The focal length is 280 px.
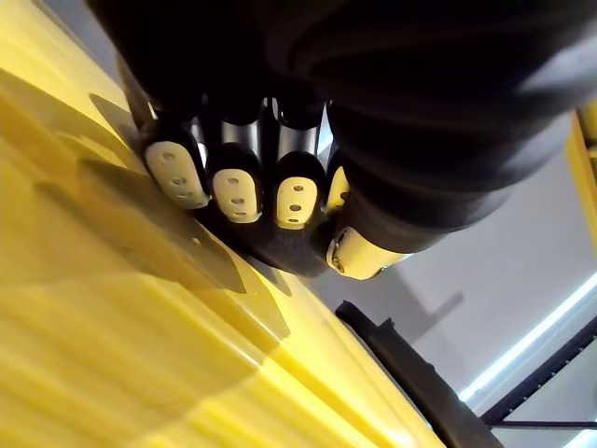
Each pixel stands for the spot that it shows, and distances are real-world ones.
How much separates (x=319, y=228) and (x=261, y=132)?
0.049m

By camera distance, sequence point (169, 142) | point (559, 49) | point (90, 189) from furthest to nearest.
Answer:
point (169, 142) → point (90, 189) → point (559, 49)

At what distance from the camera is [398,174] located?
0.204 ft

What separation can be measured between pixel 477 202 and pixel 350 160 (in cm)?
3.3

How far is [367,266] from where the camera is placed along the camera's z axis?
112mm

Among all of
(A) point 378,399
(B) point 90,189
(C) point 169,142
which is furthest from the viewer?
(A) point 378,399

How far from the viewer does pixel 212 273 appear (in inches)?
3.08

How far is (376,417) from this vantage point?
114 mm

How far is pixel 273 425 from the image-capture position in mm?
72

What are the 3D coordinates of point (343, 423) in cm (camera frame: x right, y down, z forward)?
(1.2, 6.1, 9.1)

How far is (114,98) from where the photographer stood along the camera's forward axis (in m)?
0.180

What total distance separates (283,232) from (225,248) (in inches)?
1.18

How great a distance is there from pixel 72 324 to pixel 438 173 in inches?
2.93

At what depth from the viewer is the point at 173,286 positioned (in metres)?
0.063

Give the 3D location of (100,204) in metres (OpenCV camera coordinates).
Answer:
(-0.045, -0.006, 0.063)

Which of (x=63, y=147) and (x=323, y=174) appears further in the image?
(x=323, y=174)

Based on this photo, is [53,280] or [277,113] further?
[277,113]

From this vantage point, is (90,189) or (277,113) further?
(277,113)

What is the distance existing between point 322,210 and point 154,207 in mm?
59

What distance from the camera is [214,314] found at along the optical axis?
67 mm

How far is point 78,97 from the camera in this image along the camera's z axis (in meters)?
0.123

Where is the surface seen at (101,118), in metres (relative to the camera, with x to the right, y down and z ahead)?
(-0.088, -0.049, 0.122)

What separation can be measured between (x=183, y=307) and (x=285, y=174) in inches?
2.08
